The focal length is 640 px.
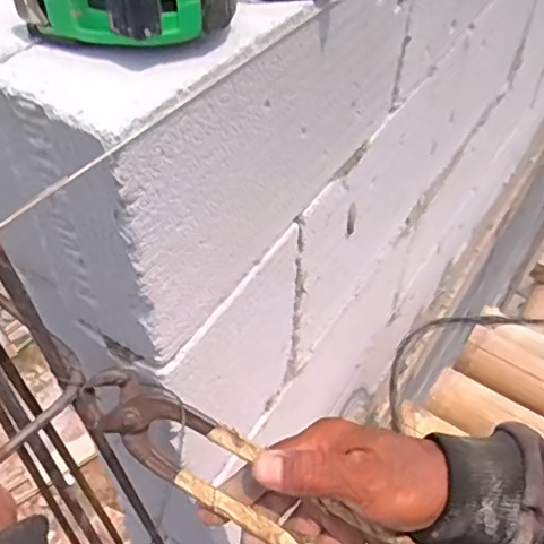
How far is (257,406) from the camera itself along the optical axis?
1.819ft

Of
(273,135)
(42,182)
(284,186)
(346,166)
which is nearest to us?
(42,182)

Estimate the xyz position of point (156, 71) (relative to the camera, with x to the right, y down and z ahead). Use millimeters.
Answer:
(-49, -85, 277)

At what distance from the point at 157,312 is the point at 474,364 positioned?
571mm

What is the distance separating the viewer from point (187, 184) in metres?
0.31

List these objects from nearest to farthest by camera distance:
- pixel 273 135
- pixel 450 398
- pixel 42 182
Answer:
pixel 42 182, pixel 273 135, pixel 450 398

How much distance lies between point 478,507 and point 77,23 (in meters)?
0.30

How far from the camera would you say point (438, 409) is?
30.02 inches

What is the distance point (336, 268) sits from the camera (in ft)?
1.88

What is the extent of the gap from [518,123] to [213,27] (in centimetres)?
110.1

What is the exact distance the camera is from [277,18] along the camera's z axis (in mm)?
322

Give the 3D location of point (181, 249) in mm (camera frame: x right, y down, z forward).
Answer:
(-46, -11, 329)

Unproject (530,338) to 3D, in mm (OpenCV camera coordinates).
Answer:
(339, 88, 839)

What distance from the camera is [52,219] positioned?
31.7 cm

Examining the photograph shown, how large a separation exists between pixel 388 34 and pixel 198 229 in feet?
0.73

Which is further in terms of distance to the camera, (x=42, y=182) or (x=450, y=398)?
(x=450, y=398)

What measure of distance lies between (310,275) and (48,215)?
24.8 cm

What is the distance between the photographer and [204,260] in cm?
35.5

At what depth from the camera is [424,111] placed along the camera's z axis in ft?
2.06

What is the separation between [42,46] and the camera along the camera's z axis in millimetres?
286

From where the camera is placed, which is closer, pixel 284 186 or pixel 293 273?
pixel 284 186

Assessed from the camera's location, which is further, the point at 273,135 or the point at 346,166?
the point at 346,166

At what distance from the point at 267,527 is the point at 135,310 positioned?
0.14m
